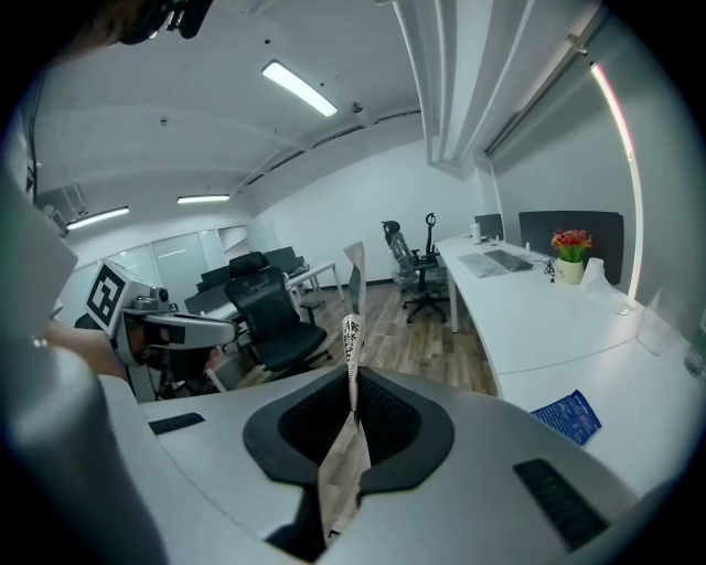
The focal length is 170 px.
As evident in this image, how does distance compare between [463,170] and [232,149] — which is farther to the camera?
[232,149]

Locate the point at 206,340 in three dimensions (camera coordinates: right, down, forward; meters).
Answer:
(-0.164, 0.060, 0.147)

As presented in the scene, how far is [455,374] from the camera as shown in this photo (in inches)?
39.84

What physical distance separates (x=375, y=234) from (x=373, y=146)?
1.71m

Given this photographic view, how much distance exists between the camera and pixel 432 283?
5.289ft

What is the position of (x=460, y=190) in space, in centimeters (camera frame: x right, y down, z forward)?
(179.0, -160.8, 228.6)

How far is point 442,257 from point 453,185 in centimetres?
207.6

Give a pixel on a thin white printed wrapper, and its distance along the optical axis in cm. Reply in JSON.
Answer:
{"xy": [350, 337], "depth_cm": 11.7}

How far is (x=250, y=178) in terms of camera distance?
3.74 meters

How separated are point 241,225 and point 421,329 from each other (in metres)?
4.99

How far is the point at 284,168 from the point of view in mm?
3402

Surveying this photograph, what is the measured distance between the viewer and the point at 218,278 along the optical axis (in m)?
1.73

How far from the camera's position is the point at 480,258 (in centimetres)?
85.2

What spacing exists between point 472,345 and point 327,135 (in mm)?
4297

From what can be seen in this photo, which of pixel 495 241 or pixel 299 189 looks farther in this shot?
pixel 299 189

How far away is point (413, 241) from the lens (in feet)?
9.47

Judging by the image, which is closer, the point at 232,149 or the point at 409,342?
the point at 409,342

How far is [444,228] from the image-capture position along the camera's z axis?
8.538ft
